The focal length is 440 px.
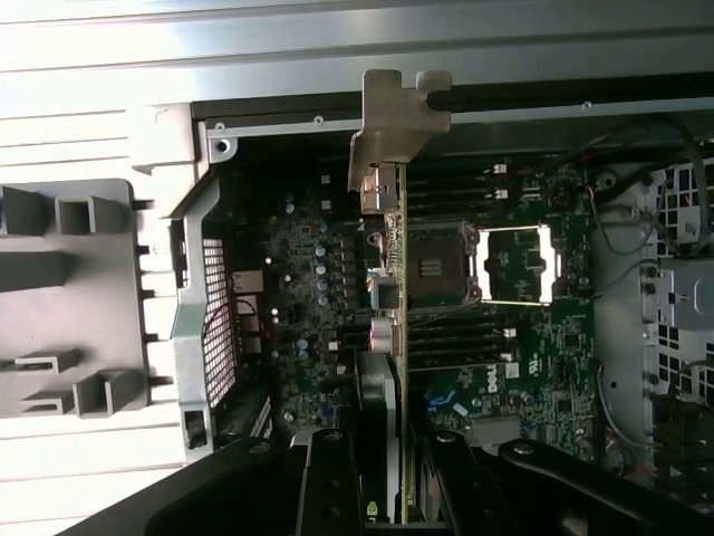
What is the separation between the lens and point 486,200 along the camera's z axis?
370 mm

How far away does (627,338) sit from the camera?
1.311ft

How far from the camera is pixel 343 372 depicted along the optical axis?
1.179 ft

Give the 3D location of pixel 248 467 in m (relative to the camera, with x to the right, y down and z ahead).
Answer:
(-0.023, 0.041, 0.092)

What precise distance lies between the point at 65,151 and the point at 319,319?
268 millimetres

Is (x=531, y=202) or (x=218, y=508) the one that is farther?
(x=531, y=202)

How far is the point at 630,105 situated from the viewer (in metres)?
0.225

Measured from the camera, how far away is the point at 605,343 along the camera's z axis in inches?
15.67

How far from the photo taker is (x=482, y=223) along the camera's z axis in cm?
37.3

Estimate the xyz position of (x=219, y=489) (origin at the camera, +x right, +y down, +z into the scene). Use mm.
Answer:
(-27, 43, 86)

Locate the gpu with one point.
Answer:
(387,336)

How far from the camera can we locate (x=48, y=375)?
1.274 feet

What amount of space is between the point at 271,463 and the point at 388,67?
0.363 m

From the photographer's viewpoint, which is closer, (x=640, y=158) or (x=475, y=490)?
(x=475, y=490)

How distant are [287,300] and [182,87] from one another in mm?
206

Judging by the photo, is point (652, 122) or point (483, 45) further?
point (483, 45)

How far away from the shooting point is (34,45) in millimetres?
374
